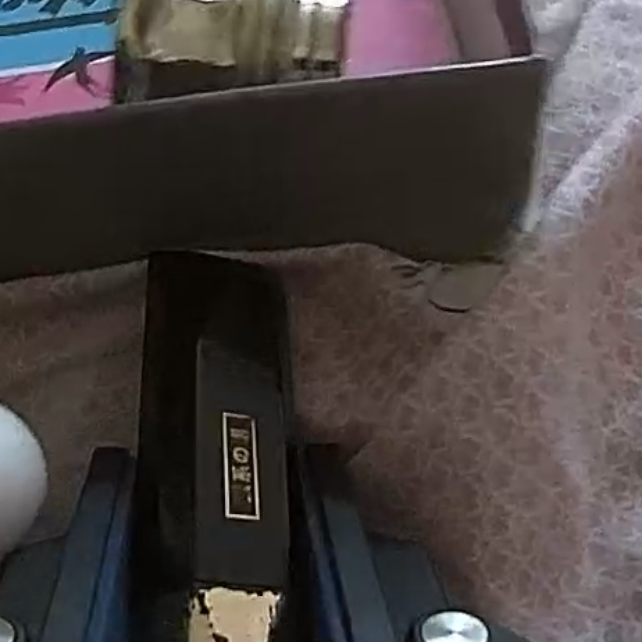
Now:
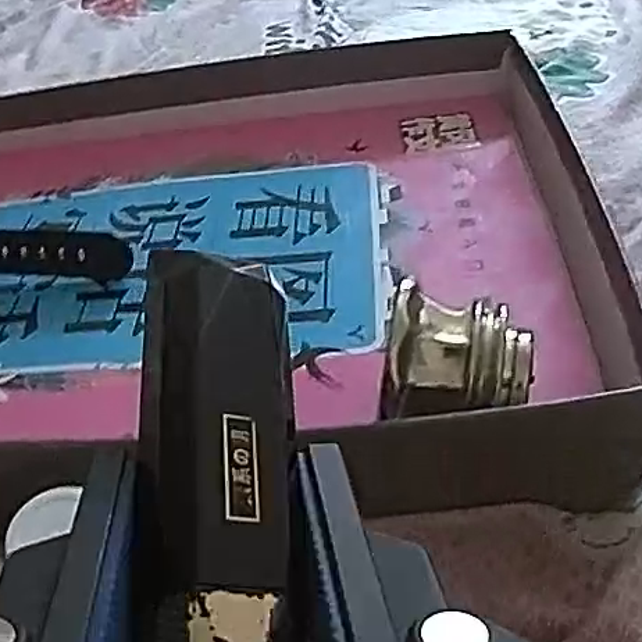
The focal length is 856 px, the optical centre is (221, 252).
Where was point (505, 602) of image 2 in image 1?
[308, 385]
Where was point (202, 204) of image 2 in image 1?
out of view
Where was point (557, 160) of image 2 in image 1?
out of view
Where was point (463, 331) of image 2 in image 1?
out of view
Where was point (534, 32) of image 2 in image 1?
out of view
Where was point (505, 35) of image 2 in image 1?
out of view
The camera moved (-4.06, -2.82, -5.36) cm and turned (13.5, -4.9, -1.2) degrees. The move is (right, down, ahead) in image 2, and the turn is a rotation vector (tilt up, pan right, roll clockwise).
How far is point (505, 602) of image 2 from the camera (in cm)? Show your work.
Same point in image 1: (308, 385)
Lens distortion: too large to triangulate
Estimated depth ≈ 17.5 cm
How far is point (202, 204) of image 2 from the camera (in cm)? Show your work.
Same point in image 1: out of view, so can't triangulate
Estimated depth ≈ 33.3 cm
